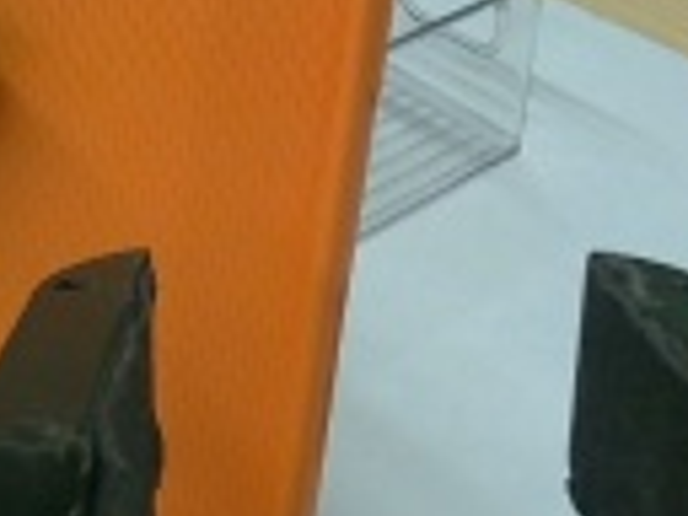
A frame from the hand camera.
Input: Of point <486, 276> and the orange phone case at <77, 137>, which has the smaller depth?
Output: The orange phone case at <77, 137>
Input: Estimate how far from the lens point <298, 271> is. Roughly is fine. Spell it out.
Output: Five inches
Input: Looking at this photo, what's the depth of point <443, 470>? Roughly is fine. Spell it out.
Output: Thirteen inches
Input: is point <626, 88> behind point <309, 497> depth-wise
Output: Yes
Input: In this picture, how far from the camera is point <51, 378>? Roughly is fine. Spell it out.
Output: Three inches
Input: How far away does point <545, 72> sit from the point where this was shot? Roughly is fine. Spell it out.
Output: Nineteen inches
